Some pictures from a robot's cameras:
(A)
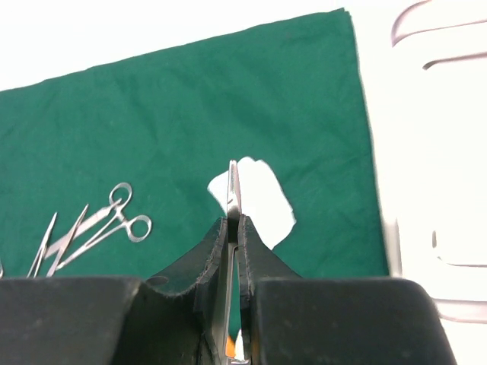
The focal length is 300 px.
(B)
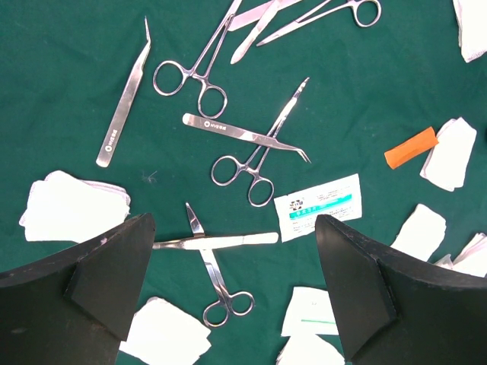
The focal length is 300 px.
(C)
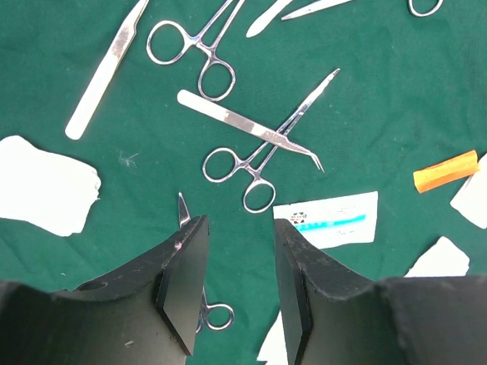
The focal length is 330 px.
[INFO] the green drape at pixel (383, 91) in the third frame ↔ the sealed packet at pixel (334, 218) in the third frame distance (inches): 4
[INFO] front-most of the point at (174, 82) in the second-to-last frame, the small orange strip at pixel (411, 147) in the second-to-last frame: point at (174, 82) in the second-to-last frame
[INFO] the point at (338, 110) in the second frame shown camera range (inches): 11
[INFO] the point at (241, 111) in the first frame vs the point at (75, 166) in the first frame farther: point at (75, 166) in the first frame
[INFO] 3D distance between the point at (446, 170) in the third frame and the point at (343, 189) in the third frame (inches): 4
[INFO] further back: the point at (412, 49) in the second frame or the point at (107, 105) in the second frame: point at (412, 49) in the second frame
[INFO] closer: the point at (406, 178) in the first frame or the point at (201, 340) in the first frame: point at (201, 340) in the first frame
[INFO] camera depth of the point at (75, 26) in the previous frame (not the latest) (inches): 9
